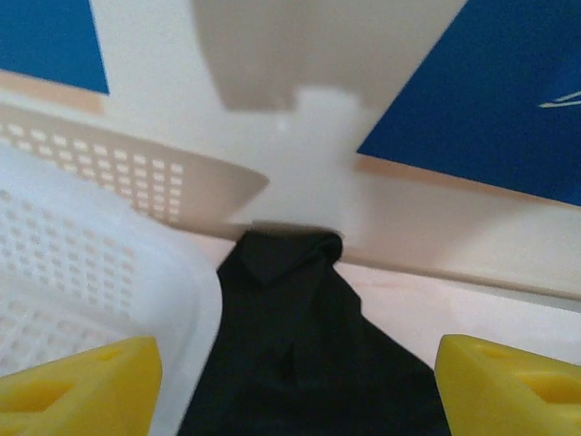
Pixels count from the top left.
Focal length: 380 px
Query: Find the distance between the point at (575,344) and the point at (526,160).
Options: 454 millimeters | 252 millimeters | 817 millimeters | 140 millimeters
Result: 252 millimeters
Query: What's the range from the camera to the point at (448,266)?
Options: 321 millimeters | 459 millimeters | 655 millimeters
Result: 321 millimeters
Query: What distance separates the point at (427,316) from the camera?
Options: 311 millimeters | 679 millimeters
Result: 311 millimeters
Query: Compare the point at (206,138) with the point at (575,344): which one is closer to the camera?
Options: the point at (206,138) | the point at (575,344)
Result: the point at (206,138)
Query: Estimate the camera's range to the point at (432,427).
Options: 265 millimeters | 471 millimeters
Result: 265 millimeters
Query: The point at (526,160) and the point at (123,320): which of them is farther from the lens?
Options: the point at (526,160) | the point at (123,320)
Result: the point at (123,320)
